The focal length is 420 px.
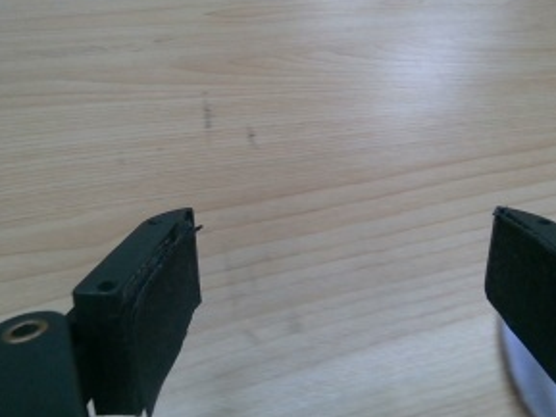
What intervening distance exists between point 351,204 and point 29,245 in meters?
0.14

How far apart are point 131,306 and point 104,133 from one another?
16.5cm

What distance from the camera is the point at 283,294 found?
0.16 meters

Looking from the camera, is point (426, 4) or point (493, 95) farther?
point (426, 4)

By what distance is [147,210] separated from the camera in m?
0.19

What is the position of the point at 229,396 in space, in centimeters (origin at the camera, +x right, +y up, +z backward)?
(-1.6, -6.4, -14.2)

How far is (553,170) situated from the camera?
0.20 metres

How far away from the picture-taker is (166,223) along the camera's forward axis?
9.2cm

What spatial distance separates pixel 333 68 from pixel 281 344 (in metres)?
0.17

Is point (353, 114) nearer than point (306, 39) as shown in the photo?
Yes

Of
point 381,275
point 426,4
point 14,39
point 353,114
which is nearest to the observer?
point 381,275

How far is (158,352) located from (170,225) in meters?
0.03

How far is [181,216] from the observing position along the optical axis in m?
0.10

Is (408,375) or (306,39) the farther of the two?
(306,39)

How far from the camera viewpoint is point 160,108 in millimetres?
224

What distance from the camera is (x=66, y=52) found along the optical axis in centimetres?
25.0

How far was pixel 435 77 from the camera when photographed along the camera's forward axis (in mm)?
245

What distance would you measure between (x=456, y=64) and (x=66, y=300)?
0.25 meters

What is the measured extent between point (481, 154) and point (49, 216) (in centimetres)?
20.7

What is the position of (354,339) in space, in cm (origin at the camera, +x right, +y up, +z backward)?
(2.9, -4.9, -15.4)

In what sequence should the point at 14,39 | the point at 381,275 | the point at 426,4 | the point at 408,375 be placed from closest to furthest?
the point at 408,375 → the point at 381,275 → the point at 14,39 → the point at 426,4

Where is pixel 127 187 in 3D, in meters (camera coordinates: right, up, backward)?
(-0.068, 0.010, -0.193)

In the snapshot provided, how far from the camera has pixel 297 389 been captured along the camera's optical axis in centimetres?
14.3
